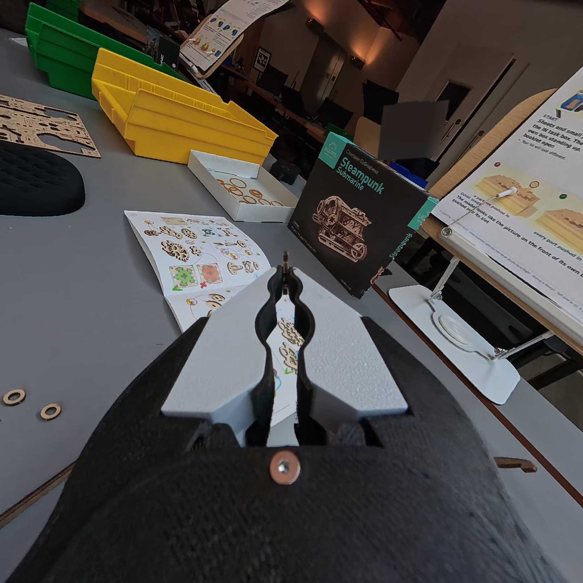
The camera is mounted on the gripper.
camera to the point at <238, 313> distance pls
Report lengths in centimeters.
9.6 cm
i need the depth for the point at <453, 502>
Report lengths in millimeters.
46 mm
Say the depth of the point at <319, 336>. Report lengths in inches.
3.4 in
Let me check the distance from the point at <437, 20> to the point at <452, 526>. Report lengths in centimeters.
612.0 cm
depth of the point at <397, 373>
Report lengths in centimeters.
7.4 cm
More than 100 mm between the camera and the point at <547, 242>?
yes
